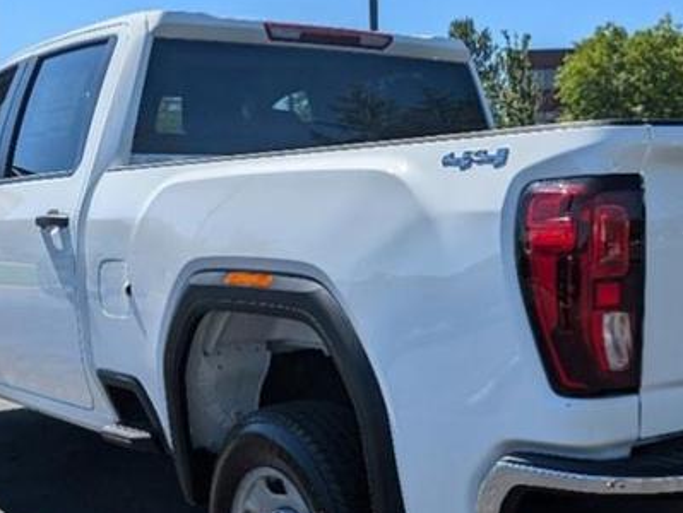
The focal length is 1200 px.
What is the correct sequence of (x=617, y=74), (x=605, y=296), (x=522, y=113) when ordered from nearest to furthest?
(x=605, y=296), (x=522, y=113), (x=617, y=74)

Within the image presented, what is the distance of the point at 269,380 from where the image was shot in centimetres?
397

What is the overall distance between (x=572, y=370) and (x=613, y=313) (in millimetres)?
152

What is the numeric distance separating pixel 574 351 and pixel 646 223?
1.07ft

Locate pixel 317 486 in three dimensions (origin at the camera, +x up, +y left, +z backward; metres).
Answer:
(-0.63, 0.07, -3.24)

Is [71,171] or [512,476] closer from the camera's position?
[512,476]

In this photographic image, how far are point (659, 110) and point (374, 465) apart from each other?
210ft

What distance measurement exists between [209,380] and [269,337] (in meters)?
0.35

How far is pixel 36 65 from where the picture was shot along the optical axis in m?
5.37

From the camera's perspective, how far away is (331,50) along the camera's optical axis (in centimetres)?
520

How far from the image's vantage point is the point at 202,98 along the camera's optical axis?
480 centimetres

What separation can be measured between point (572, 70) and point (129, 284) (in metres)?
67.9

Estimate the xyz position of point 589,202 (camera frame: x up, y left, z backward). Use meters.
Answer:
(0.12, -0.53, -2.56)

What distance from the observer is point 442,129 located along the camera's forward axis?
17.9 ft

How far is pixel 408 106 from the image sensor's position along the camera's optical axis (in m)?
5.37

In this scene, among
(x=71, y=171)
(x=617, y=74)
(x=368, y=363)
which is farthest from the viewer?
(x=617, y=74)

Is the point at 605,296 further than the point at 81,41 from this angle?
No

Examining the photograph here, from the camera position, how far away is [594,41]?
2748 inches

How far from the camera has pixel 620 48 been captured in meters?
68.9

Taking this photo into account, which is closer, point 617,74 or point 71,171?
point 71,171

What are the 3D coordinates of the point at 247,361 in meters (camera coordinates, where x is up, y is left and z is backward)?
(-0.35, 0.31, -4.03)

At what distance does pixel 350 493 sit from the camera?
320 cm

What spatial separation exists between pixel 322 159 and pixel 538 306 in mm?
891
